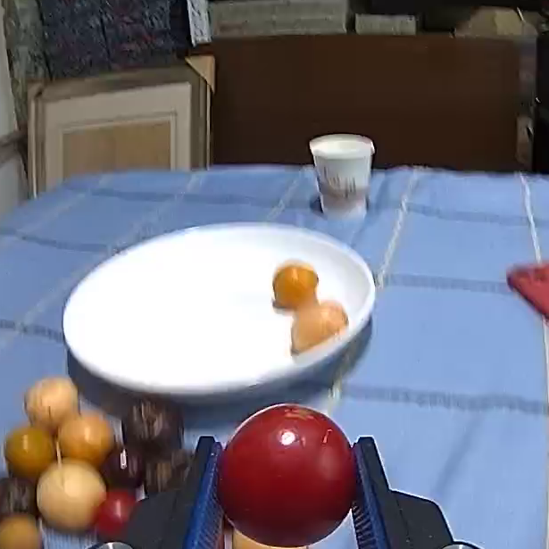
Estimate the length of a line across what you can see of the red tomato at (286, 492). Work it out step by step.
Actual size ≈ 3.0 cm
Opposite edges: (286, 404), (286, 546)
Apparent size = 546 − 404 = 142 px
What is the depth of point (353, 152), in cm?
60.4
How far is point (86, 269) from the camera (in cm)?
58.0
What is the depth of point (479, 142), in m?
1.320
